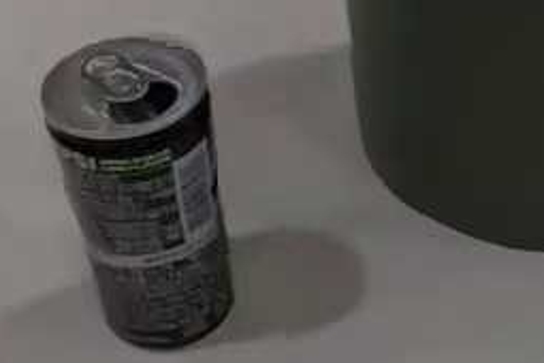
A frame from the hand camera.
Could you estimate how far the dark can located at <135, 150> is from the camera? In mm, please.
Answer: The dark can located at <135, 150> sits about 247 mm away.
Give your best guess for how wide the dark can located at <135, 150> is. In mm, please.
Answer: Approximately 47 mm.
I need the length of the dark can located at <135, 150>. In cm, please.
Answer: It comes to about 11.3 cm.
